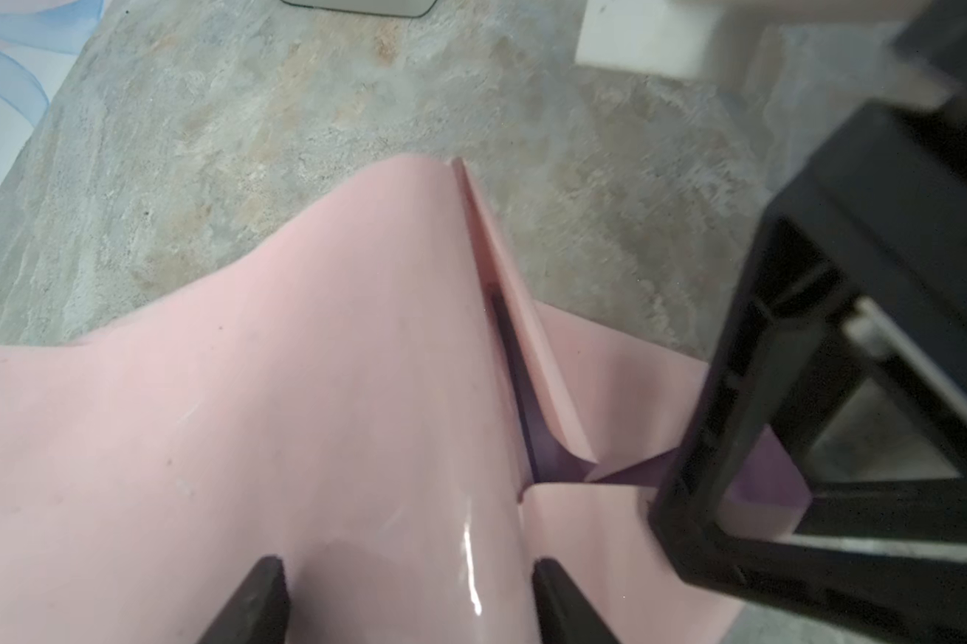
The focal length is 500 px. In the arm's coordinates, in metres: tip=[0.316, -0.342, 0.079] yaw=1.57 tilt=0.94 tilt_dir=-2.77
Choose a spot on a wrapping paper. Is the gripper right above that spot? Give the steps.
Wrapping paper: pixel (288, 414)
Going straight down, the gripper lands at: (506, 551)
Error right in the image ≈ -0.027 m
Error up in the image ≈ 0.030 m
Image right, in the arm's axes = (cos(yaw), sin(yaw)) = (cos(1.57), sin(1.57)) = (0.001, 1.000)
Image up, in the arm's axes = (-sin(yaw), cos(yaw)) = (-1.000, 0.001)
Move = error right · image right + error up · image up = -0.027 · (0.001, 1.000) + 0.030 · (-1.000, 0.001) = (-0.030, -0.027) m
New position = tip + move = (0.316, -0.342) + (-0.030, -0.027) = (0.286, -0.369) m
Length of the move = √((-0.030)² + (-0.027)²) = 0.040 m
Lined up (within 0.02 m)? 0.040 ≥ 0.02, so no
